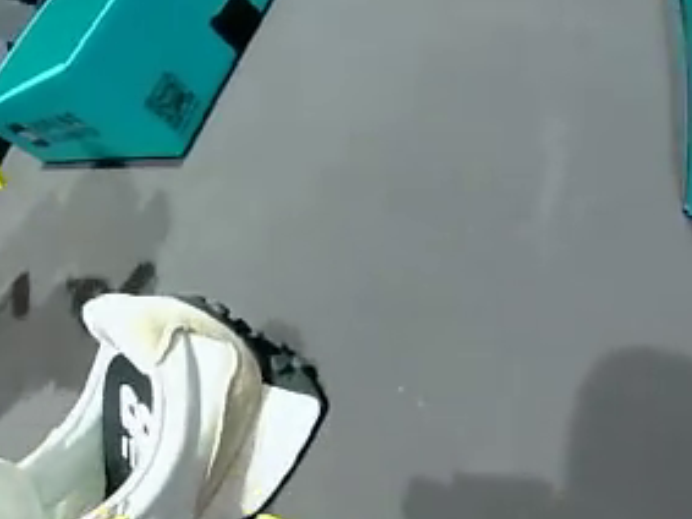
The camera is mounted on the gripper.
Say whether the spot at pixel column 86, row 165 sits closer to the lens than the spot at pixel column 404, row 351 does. Nope
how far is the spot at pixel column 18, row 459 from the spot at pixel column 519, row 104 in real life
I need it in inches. 19 inches
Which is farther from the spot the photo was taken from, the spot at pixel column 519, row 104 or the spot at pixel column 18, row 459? The spot at pixel column 18, row 459
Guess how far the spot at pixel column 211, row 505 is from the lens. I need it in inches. 9 inches
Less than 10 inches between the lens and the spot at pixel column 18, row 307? Nope
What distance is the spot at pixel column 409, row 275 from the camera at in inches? 11 inches
